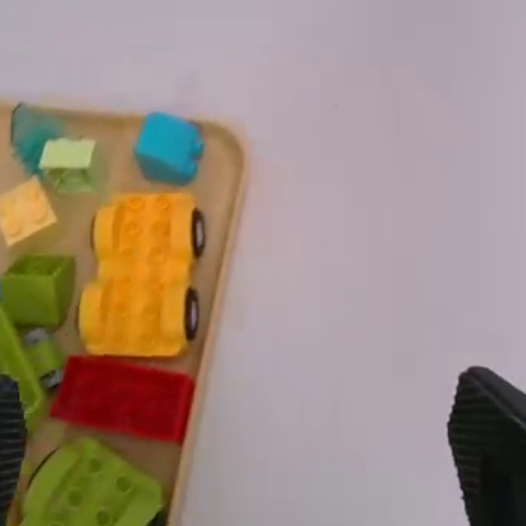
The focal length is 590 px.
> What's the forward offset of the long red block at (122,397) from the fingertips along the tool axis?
142 millimeters
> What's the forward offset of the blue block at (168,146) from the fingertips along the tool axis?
262 millimeters
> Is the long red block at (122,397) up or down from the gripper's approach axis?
down
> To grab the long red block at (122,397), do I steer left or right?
left
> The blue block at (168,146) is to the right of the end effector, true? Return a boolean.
false
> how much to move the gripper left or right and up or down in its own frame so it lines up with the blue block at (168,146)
42 millimeters to the left and 59 millimeters down
